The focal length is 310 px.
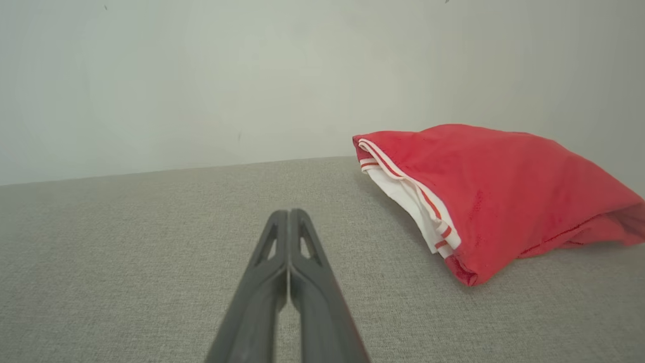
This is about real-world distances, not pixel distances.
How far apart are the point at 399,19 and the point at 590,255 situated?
460mm

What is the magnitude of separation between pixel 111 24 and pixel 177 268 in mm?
504

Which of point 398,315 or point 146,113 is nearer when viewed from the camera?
point 398,315

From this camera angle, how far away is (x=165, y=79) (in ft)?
1.87

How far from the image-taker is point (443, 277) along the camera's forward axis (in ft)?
0.78

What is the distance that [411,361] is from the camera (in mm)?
181

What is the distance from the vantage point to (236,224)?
30.6 cm

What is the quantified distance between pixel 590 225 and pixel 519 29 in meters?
0.46

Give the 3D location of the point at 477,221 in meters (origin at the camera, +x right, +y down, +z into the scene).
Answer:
(0.119, 0.031, 0.247)

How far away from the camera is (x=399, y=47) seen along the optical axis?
0.58m

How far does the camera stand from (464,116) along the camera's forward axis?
0.64 metres

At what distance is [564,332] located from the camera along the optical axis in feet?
0.65

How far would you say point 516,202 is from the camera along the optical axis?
26.8cm

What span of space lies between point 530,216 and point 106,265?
1.201ft

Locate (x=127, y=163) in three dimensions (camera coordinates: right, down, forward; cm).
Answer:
(-40.7, -3.8, 62.3)

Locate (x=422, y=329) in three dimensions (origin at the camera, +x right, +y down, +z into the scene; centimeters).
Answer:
(6.5, 9.7, 19.9)

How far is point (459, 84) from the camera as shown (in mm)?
614

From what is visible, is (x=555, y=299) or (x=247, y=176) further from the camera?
(x=247, y=176)

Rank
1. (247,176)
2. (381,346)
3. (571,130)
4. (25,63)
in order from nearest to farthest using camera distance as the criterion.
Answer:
(381,346)
(247,176)
(25,63)
(571,130)

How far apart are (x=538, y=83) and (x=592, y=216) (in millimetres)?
465

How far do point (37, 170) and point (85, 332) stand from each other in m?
0.61

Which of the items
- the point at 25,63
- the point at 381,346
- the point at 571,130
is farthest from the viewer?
the point at 571,130

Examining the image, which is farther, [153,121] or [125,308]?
[153,121]
